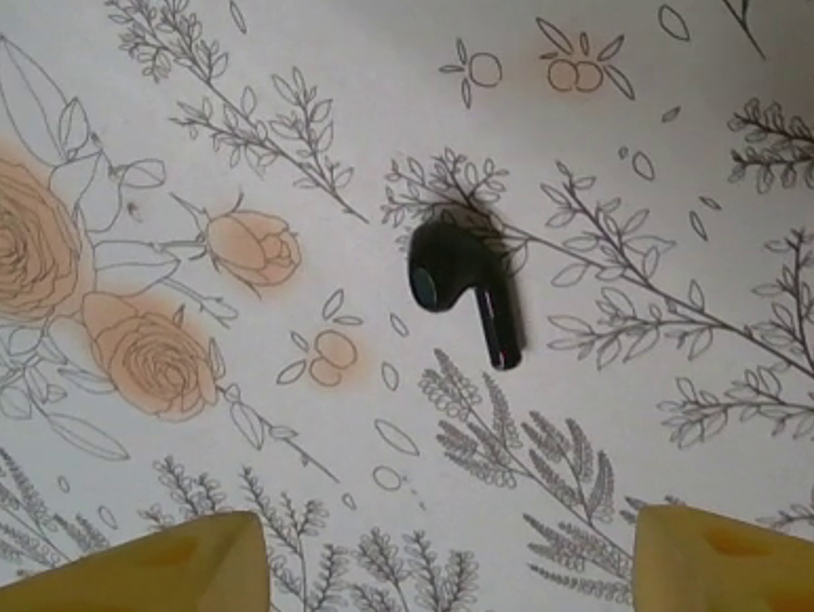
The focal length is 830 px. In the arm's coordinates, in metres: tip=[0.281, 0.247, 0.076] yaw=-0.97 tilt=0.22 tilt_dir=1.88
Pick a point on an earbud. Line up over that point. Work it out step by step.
Earbud: pixel (450, 262)
Where the gripper would land: (515, 302)
Gap right in the image ≈ -0.011 m
Gap up in the image ≈ 0.011 m
Image right, in the arm's axes = (cos(yaw), sin(yaw)) = (cos(-0.97), sin(-0.97)) = (0.565, -0.825)
Image up, in the arm's axes = (-sin(yaw), cos(yaw)) = (0.825, 0.565)
Move = gap right × image right + gap up × image up = -0.011 × (0.565, -0.825) + 0.011 × (0.825, 0.565) = (0.003, 0.015) m
New position = tip + move = (0.281, 0.247) + (0.003, 0.015) = (0.284, 0.262) m
Distance to move = √(0.003² + 0.015²) = 0.015 m
Lined up before moving (within 0.02 m)? 0.015 < 0.02, so yes
